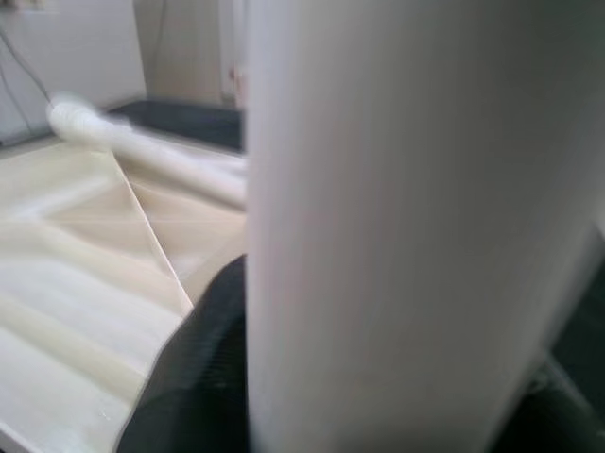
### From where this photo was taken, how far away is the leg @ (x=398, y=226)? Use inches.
2.0 in.

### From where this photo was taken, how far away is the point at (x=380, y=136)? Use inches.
1.8 in.

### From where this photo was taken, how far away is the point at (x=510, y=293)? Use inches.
2.2 in.

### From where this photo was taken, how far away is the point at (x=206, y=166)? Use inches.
14.4 in.

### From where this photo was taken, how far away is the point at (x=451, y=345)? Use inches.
2.2 in.

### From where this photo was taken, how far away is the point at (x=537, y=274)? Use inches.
2.2 in.

